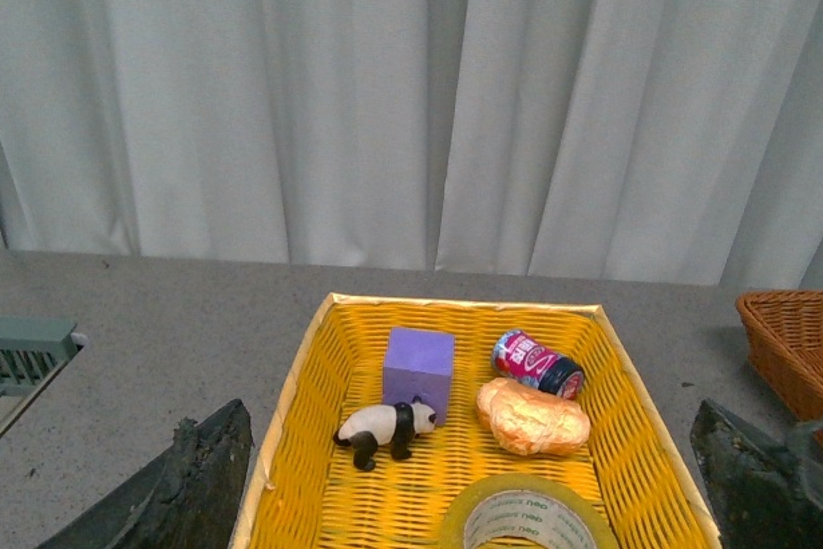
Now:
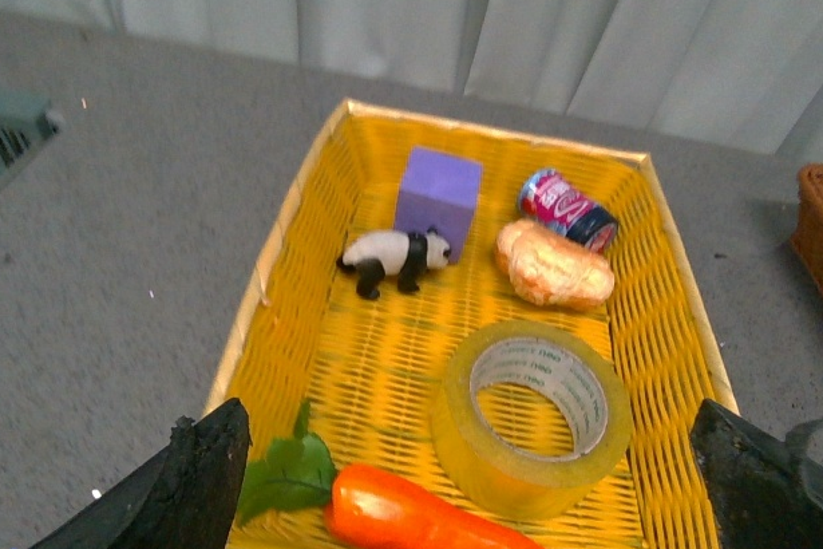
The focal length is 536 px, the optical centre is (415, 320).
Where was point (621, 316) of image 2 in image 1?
[602, 456]
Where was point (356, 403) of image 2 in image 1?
out of view
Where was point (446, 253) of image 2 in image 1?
[431, 418]
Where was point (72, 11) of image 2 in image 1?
[97, 245]
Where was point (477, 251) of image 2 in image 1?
[461, 409]
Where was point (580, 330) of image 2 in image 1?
[566, 473]
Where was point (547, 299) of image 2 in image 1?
[530, 448]
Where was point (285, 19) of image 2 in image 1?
[275, 230]
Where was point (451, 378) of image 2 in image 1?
[446, 539]
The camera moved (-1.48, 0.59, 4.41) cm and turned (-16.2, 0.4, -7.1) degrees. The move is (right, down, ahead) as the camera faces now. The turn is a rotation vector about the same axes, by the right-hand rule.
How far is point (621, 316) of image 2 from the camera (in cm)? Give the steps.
Match in image 1: (602, 456)
Lens distortion: small
Without the rotation = (602, 456) rotated by (16.2, -0.4, 7.1) degrees = (583, 323)
Disparity in x = 583 - 621 = -38 px
Pixels from centre = 583 - 415 = 168 px
Depth = (focal length · move right - pixels from centre · move ahead) / disparity = (536 · (-1.48) - 168 · 4.41) / (-38) = (-793.28 - 740.88) / (-38) = -1534.16 / (-38) = 40.4 cm
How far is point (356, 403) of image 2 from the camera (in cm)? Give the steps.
Match in image 1: out of view, so can't triangulate
Estimated depth ≈ 34.1 cm
